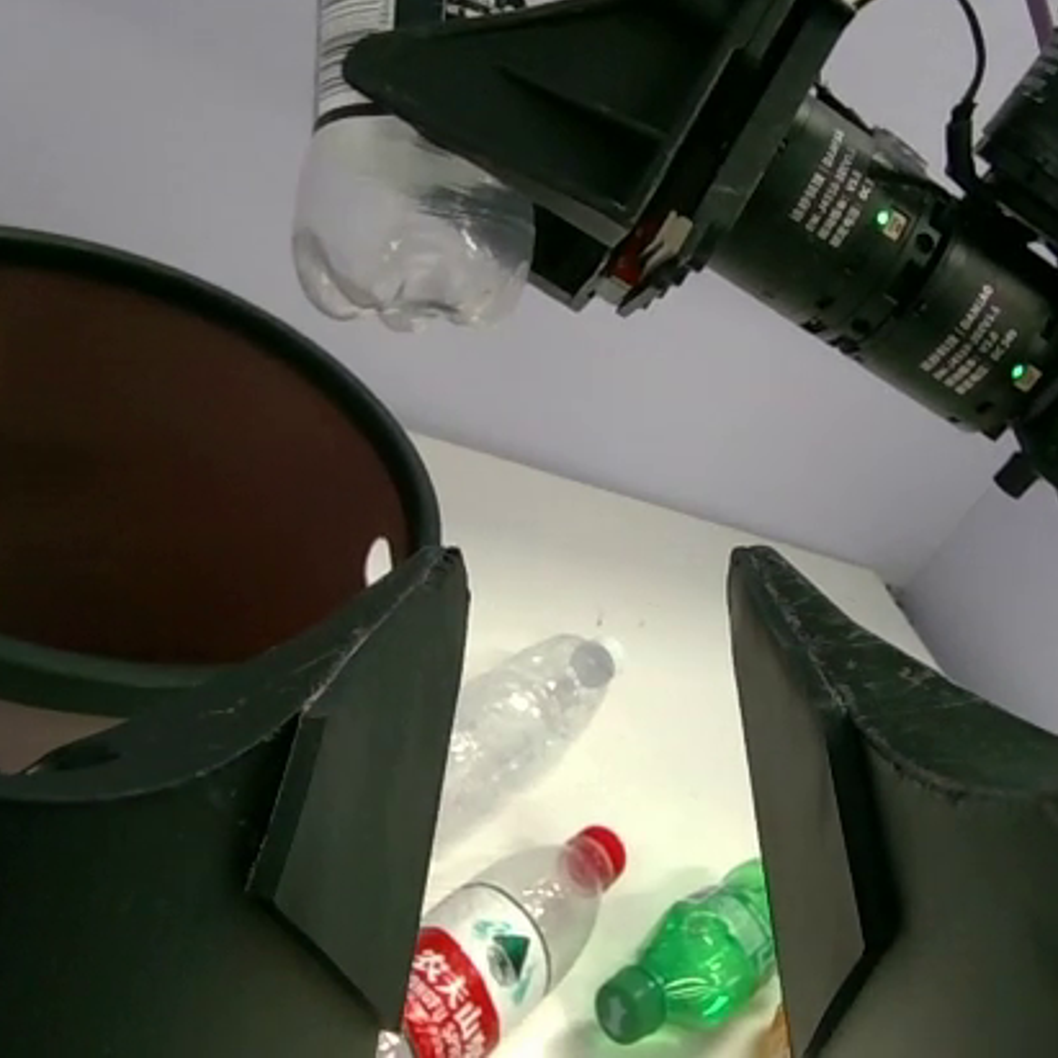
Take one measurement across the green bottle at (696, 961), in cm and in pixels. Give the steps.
True span ≈ 5.7 cm
Opposite edges: (659, 924), (743, 1008)
Span in the image = sqrt((743 - 659)^2 + (1008 - 924)^2) = 119 px
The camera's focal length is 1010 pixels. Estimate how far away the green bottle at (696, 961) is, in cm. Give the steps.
Depth = focal length * true span / span in the image = 1010 * 5.7 / 119 = 48.4 cm
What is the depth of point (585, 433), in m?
0.931
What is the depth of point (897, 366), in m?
0.284
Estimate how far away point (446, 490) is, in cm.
81.4
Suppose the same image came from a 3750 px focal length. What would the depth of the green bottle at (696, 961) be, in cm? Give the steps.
Depth = focal length * true span / span in the image = 3750 * 5.7 / 119 = 179.6 cm
